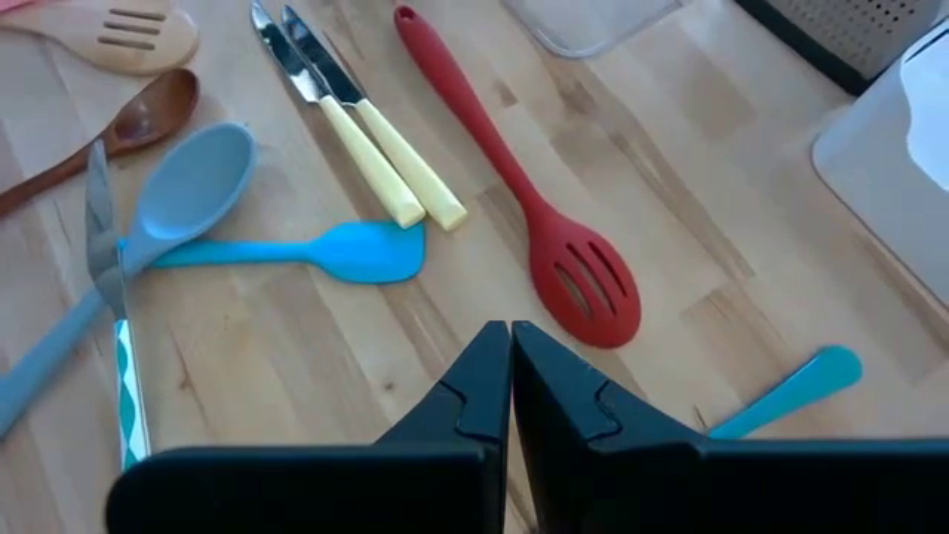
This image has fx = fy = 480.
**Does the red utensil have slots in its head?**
Yes, it does

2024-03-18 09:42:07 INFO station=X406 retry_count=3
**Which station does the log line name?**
The log line names station X406.

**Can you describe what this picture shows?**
A black gripper is held over a light wooden surface scattered with spoons, knives, a spatula and other kitchen utensils, with some containers near the top and right edges.

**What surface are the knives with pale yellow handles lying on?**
A wooden surface

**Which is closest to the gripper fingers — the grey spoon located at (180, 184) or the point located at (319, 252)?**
point located at (319, 252)

